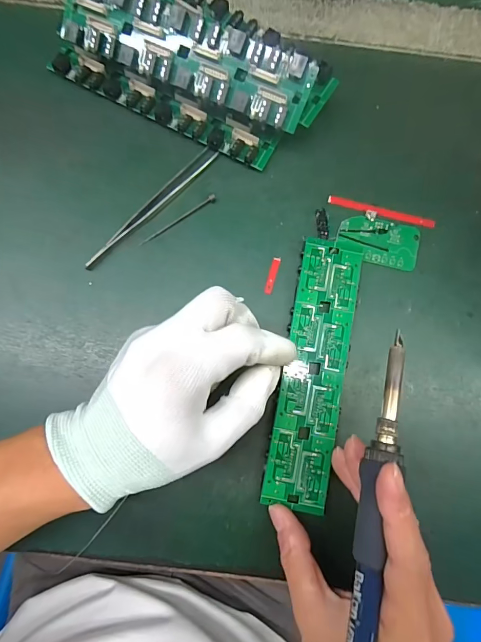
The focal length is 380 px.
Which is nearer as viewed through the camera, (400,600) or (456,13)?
(400,600)

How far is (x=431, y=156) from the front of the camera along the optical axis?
0.296 metres

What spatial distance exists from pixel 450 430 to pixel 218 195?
23.7cm

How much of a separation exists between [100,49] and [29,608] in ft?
1.521

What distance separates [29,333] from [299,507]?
21.6cm

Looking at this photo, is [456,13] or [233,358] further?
[456,13]

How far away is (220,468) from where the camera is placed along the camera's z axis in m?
0.257

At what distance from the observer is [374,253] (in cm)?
28.1

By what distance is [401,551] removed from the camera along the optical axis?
0.179m

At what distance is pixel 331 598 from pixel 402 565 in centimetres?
5.6

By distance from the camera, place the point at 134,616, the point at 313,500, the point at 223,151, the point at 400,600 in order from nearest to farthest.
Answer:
the point at 400,600 < the point at 313,500 < the point at 223,151 < the point at 134,616

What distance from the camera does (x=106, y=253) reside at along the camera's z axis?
272 millimetres

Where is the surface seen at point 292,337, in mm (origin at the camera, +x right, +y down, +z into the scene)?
(36, 11, 264)

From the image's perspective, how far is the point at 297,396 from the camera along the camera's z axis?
258mm

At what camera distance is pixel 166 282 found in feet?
0.909

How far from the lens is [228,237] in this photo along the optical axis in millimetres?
281

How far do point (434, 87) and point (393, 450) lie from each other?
11.06 inches

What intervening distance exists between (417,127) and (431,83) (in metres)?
0.039

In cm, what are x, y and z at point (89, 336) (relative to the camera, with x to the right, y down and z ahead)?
(-10.6, 1.1, 26.8)

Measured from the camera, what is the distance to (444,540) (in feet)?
0.841

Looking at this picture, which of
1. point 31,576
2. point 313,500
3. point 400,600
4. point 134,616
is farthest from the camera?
point 31,576

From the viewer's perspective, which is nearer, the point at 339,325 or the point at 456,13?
the point at 339,325

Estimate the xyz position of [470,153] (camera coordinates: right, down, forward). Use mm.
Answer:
(179, -131, 298)
